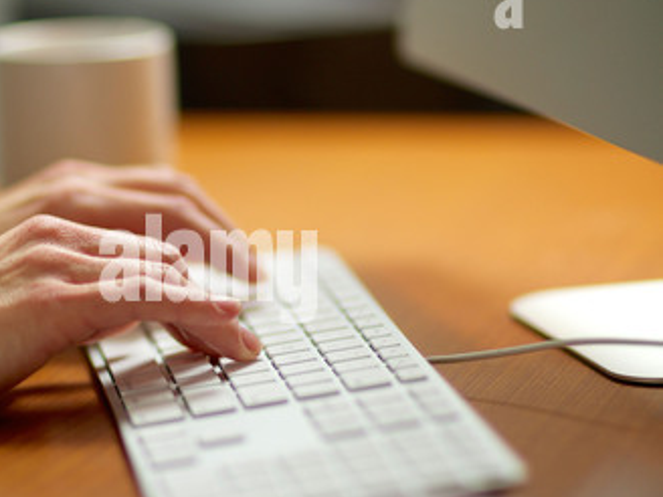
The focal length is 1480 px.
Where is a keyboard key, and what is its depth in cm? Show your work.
Location: (336, 419)
Edge pixels: (306, 409), (366, 429)
Size in pixels = √((366 - 306)² + (429 - 409)²) = 63 px
Actual size ≈ 1.9 cm
Distance = focal length · actual size / size in pixels = 1480 · 1.9 / 63 = 44.6 cm
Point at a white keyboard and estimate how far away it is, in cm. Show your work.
Location: (294, 417)
Edge pixels: (116, 417), (520, 461)
Size in pixels = √((520 - 116)² + (461 - 417)²) = 406 px
Actual size ≈ 12.4 cm
Distance = focal length · actual size / size in pixels = 1480 · 12.4 / 406 = 45.2 cm
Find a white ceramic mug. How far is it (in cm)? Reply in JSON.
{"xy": [81, 91], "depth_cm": 69.8}
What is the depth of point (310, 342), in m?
0.51
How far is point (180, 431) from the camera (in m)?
0.45
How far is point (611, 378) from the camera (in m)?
0.50
